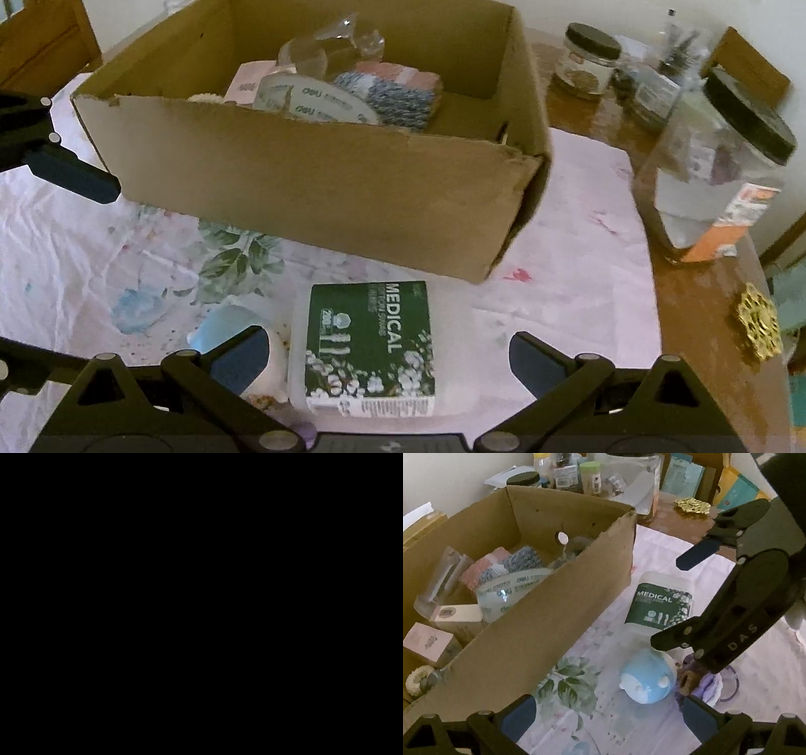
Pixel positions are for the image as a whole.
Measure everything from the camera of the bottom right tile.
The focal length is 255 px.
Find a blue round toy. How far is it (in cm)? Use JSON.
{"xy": [646, 678], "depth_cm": 19.9}
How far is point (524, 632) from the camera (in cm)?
17.8
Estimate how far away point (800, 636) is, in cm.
25.8
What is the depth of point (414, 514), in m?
0.359
